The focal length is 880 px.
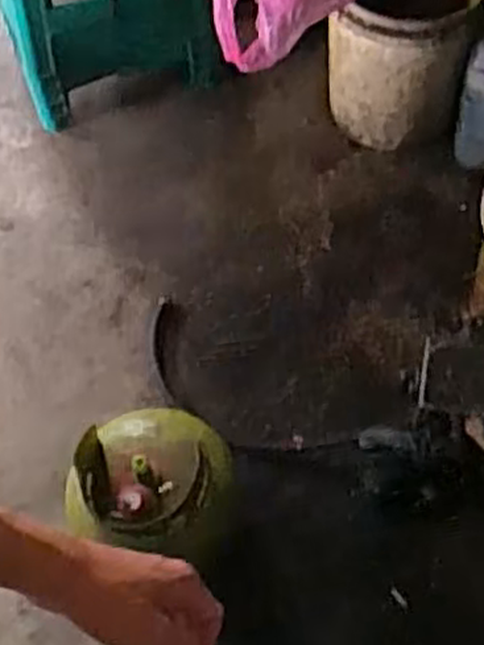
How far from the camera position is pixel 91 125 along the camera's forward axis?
1913 millimetres

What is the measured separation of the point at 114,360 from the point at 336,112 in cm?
68.9

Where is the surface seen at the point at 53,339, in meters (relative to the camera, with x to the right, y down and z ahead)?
(-0.360, 0.031, 1.692)

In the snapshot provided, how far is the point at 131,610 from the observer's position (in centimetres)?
55.3

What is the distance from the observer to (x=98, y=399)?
1645mm

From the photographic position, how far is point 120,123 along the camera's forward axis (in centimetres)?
191.0

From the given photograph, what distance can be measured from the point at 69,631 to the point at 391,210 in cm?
101.9

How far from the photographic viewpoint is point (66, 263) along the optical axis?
1.739 meters

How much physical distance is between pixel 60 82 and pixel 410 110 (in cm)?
74.8

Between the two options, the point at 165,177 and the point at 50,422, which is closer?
the point at 50,422

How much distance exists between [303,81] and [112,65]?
409 mm

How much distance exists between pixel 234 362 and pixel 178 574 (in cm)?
105.8

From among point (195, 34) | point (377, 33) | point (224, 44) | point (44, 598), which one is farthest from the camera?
point (195, 34)

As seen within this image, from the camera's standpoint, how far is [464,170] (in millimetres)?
1738

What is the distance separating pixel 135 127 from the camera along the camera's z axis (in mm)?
1901

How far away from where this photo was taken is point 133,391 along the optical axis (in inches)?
64.62

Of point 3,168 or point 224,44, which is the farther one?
point 3,168

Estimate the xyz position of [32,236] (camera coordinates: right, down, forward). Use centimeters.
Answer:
(-42.3, -17.4, 177.4)

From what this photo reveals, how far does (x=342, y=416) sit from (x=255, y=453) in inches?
6.54

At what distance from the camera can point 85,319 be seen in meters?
1.691

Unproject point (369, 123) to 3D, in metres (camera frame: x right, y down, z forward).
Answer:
(0.268, -0.417, 1.804)

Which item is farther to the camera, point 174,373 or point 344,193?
point 344,193

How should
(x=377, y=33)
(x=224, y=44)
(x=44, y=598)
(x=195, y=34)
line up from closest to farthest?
1. (x=44, y=598)
2. (x=224, y=44)
3. (x=377, y=33)
4. (x=195, y=34)
